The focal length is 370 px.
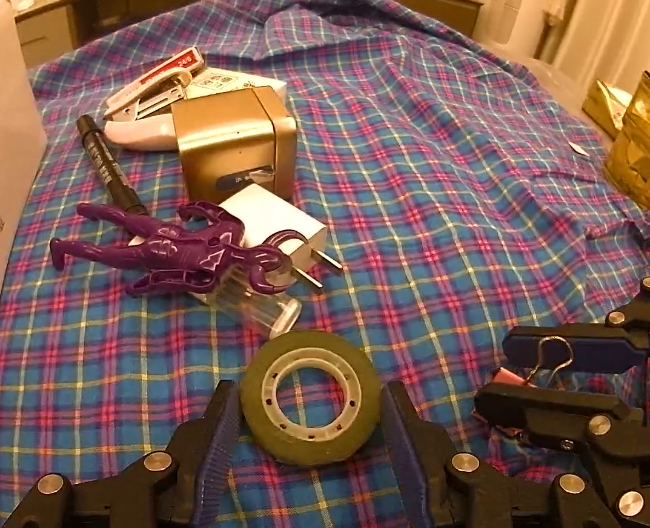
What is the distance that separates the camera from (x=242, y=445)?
0.111 m

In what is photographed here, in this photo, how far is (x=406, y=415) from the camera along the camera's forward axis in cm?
9.6

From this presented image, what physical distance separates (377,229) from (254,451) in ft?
0.376

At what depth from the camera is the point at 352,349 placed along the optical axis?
13.0 cm

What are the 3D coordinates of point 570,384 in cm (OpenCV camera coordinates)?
(10.8, 5.0, 13.1)

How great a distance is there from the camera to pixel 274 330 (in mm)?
136

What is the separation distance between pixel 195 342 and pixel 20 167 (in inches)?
6.33

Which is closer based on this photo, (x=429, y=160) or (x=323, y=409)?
(x=323, y=409)

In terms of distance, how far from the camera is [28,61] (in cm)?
91.1

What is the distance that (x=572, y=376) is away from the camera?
0.133 meters

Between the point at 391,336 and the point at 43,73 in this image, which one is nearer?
the point at 391,336

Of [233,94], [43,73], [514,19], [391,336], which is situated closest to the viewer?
[391,336]

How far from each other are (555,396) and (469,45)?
40.4 centimetres

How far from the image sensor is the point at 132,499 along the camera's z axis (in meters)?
0.057

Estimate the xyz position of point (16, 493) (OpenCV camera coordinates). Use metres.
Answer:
(-0.114, 0.082, 0.082)

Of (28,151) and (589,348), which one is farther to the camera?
(28,151)

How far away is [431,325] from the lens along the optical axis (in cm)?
14.8

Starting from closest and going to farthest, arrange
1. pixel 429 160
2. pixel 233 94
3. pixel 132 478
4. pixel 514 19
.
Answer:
1. pixel 132 478
2. pixel 233 94
3. pixel 429 160
4. pixel 514 19

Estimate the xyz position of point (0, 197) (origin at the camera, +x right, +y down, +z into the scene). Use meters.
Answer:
(-0.167, -0.039, 0.138)

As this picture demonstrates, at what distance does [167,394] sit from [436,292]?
11.6cm

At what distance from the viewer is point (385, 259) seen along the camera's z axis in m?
0.167

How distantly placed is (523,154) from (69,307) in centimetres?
30.6

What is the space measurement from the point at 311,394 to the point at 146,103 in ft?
0.621
